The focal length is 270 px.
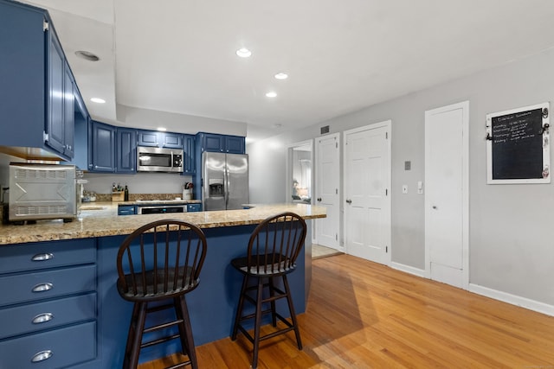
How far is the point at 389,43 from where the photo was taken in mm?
2361

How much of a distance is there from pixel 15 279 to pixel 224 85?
106 inches

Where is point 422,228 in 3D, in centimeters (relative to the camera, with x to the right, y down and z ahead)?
(190, 57, 348)

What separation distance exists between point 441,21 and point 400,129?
183 centimetres

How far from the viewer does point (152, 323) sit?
5.87 feet

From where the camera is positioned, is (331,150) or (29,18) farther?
(331,150)

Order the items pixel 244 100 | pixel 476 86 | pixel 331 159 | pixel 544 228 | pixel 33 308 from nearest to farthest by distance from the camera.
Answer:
pixel 33 308 < pixel 544 228 < pixel 476 86 < pixel 244 100 < pixel 331 159

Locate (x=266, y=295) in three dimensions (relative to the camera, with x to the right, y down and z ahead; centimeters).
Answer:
(-9, 95, 228)

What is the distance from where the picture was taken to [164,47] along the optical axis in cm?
243

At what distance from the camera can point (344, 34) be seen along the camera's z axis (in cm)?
223

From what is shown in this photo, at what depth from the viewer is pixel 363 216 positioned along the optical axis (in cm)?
434

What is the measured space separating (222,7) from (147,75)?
157 cm

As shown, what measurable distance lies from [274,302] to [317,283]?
1.13 meters

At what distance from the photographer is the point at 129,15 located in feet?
6.48

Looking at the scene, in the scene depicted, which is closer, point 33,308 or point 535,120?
point 33,308

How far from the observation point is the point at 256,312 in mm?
1771

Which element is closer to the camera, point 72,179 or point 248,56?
point 72,179

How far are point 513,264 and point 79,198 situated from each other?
4.09m

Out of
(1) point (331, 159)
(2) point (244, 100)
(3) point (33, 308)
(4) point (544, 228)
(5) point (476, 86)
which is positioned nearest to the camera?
(3) point (33, 308)

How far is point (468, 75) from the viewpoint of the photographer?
304cm

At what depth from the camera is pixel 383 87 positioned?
3.40 metres

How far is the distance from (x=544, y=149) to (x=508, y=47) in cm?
101

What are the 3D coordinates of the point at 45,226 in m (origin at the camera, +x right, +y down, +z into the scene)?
(-1.40, 0.26, 1.62)
